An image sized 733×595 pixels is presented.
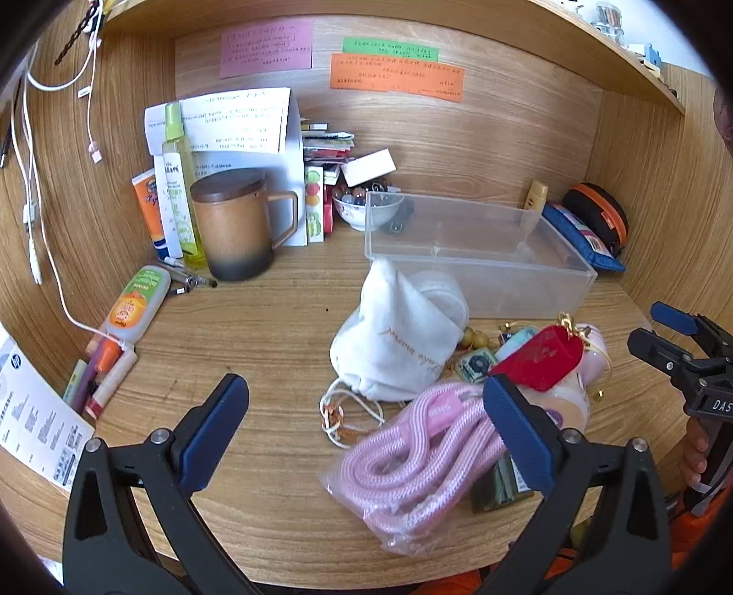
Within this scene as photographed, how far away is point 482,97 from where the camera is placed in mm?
351

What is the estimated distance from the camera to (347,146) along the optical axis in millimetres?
315

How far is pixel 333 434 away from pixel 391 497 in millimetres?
80

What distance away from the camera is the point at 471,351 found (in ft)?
0.774

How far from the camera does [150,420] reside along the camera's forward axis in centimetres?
16.6

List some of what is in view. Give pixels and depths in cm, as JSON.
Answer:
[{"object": "wood-grain desk", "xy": [252, 320], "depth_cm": 26.6}]

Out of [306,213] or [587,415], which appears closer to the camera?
[587,415]

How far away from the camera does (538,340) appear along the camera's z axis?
184 millimetres

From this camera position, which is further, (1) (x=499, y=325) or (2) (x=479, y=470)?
(1) (x=499, y=325)

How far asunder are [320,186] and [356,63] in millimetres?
213

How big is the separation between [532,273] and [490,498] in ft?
0.671

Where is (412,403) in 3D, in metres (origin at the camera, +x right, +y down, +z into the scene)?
(0.029, 0.069, 0.171)

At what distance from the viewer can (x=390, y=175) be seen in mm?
440

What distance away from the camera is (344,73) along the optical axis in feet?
1.064

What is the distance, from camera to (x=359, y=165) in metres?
0.360

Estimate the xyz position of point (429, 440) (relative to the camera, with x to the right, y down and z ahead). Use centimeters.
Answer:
(3.6, 8.4, 14.5)

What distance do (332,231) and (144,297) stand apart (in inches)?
10.99
